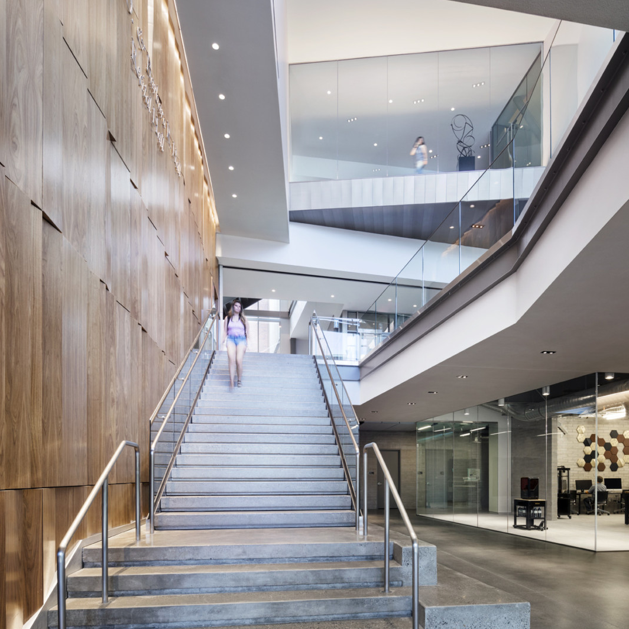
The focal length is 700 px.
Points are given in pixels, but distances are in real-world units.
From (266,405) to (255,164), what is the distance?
5.22m

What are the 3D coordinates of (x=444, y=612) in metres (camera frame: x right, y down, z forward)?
(0.94, 2.16, 5.04)

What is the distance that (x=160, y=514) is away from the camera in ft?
24.0

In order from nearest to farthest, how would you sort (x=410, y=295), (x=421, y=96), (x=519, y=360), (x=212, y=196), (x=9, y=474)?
(x=9, y=474)
(x=519, y=360)
(x=410, y=295)
(x=212, y=196)
(x=421, y=96)

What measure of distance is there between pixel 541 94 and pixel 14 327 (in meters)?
5.43

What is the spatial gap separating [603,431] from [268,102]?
26.6ft

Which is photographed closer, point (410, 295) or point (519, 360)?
point (519, 360)

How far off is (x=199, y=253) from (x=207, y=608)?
9625mm

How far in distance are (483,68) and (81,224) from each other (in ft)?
57.5

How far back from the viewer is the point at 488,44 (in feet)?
66.6

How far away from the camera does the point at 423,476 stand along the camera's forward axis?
2173 cm

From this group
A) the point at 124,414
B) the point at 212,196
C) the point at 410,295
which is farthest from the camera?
the point at 212,196

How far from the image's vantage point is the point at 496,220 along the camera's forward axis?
8.10m

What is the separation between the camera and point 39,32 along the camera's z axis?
4775 millimetres

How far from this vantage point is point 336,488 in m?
8.45

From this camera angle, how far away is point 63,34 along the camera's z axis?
17.4 feet

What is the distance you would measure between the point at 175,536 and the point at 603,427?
844 cm

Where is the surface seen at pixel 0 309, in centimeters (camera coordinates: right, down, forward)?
(-184, -3, 419)

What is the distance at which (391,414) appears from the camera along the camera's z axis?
62.1ft

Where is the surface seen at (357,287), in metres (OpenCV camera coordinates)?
(1.27, -0.80, 20.06)

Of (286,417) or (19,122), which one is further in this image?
(286,417)

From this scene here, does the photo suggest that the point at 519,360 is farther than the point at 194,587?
Yes

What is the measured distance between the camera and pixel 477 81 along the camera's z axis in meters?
20.6
